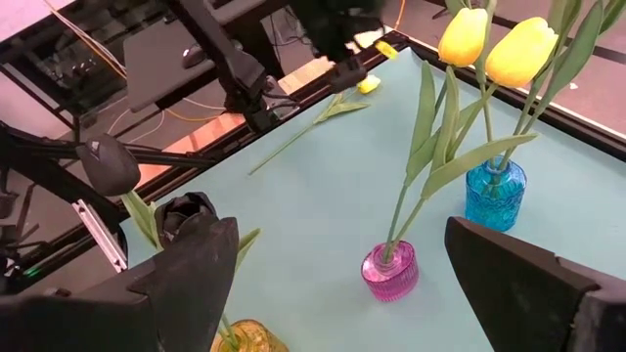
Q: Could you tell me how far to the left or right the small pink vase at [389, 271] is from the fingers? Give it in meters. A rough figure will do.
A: 0.07 m to the right.
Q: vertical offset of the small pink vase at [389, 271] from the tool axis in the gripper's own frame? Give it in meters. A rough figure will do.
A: 0.17 m down.
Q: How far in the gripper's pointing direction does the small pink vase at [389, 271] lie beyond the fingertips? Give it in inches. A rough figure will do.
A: Roughly 8 in.
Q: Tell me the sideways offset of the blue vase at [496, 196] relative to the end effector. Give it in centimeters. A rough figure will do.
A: 19 cm to the right.
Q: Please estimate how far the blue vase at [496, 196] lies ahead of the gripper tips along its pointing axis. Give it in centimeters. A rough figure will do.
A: Roughly 24 cm.
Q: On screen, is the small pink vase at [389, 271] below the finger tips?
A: Yes.
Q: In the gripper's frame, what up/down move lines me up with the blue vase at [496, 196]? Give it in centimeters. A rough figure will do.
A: 9 cm down.
